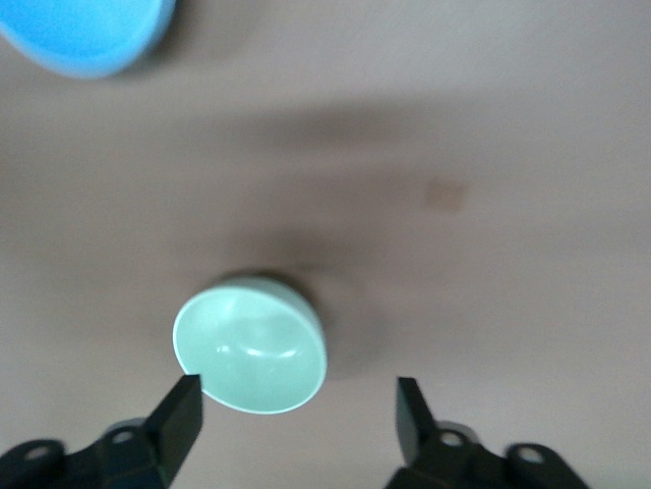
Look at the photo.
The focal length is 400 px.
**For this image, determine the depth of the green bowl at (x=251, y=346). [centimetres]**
35.5 centimeters.

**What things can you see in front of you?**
I see a mint-green cup or bowl, part of a blue rounded object, a faint brownish patch on a pale surface, and my two black gripper fingers.

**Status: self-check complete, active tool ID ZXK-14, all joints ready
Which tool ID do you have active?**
My active tool ID is ZXK-14.

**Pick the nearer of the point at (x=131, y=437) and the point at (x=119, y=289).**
The point at (x=131, y=437).

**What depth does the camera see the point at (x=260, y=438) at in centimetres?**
45.4 centimeters.

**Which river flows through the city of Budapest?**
The Danube

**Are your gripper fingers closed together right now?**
No, they're apart.

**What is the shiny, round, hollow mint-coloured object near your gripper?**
A cup or small bowl

